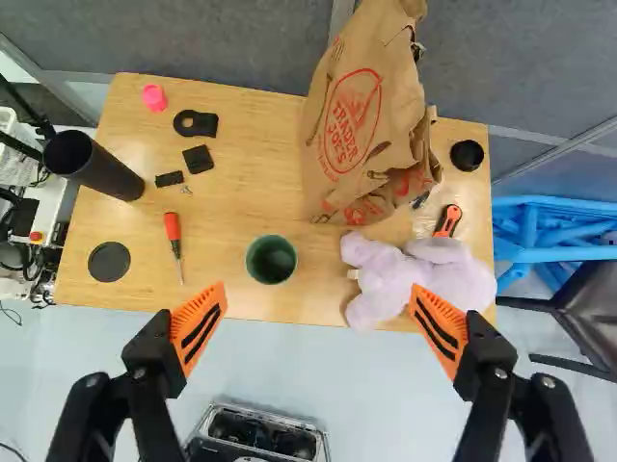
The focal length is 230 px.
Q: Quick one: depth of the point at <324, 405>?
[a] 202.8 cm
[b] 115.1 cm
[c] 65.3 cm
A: b
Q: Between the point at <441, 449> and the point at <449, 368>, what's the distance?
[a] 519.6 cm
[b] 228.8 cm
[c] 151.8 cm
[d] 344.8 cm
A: c
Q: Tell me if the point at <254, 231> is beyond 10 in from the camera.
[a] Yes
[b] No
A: a
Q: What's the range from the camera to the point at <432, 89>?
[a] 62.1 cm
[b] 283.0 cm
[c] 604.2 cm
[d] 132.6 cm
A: a
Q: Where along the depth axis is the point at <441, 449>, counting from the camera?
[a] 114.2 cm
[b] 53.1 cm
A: a
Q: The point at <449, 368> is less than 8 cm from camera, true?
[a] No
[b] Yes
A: a
